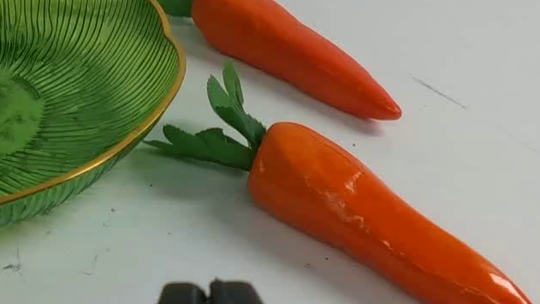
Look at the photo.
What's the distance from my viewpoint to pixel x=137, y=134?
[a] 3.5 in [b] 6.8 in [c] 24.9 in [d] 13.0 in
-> d
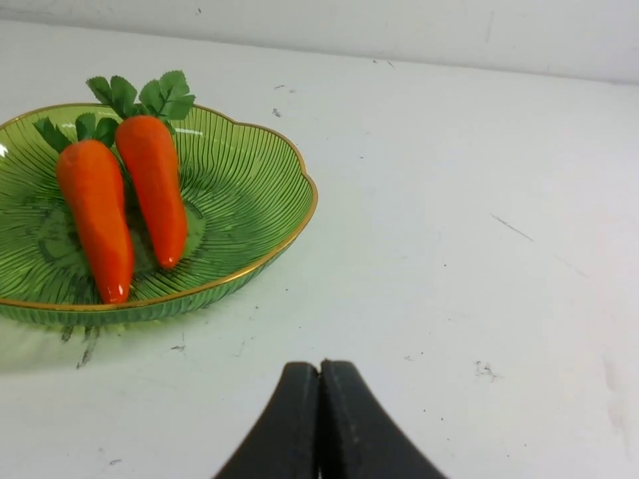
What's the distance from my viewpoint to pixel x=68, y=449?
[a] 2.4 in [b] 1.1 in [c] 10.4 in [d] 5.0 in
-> c
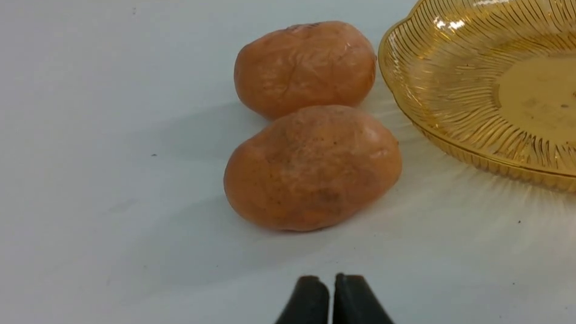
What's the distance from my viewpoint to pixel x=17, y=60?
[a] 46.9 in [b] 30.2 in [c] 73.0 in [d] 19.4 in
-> d
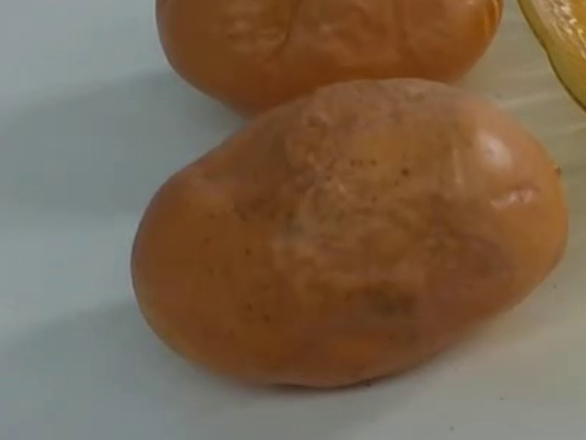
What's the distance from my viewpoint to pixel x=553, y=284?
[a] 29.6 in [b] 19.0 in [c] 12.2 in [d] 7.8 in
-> c
